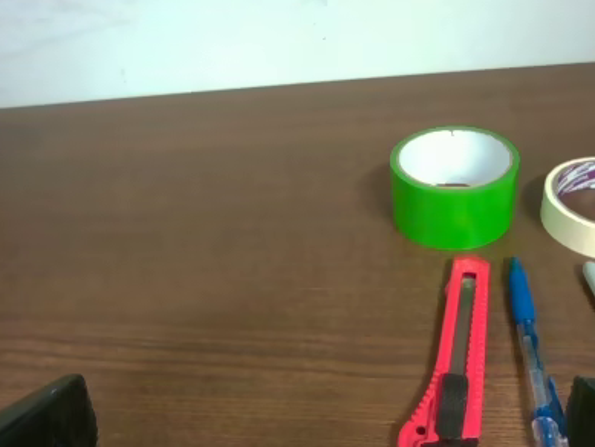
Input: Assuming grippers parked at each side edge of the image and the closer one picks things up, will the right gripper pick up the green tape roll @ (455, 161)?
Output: yes
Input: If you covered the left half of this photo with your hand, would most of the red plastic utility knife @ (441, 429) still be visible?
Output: yes
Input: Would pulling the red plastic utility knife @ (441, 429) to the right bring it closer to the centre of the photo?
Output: no
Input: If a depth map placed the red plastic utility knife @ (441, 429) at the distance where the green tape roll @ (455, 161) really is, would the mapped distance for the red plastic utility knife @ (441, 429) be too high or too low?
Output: too high
